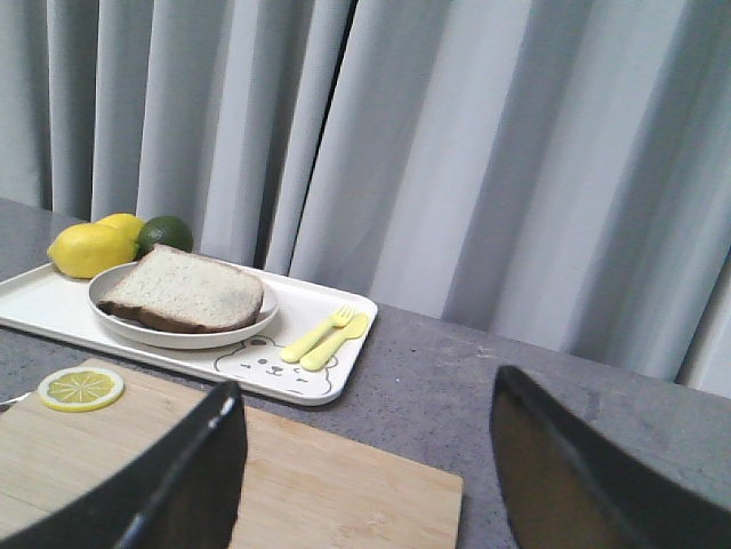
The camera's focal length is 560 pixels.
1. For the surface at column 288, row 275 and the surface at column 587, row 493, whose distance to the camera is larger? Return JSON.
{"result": "surface at column 288, row 275"}
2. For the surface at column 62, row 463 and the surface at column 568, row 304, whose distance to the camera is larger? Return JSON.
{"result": "surface at column 568, row 304"}
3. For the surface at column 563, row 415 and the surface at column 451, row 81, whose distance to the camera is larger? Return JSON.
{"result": "surface at column 451, row 81"}
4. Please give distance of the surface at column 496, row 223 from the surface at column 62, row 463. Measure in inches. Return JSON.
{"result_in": 21.6}
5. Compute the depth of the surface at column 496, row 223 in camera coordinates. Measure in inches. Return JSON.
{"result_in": 28.9}
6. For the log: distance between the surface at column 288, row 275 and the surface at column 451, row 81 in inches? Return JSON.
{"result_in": 13.7}
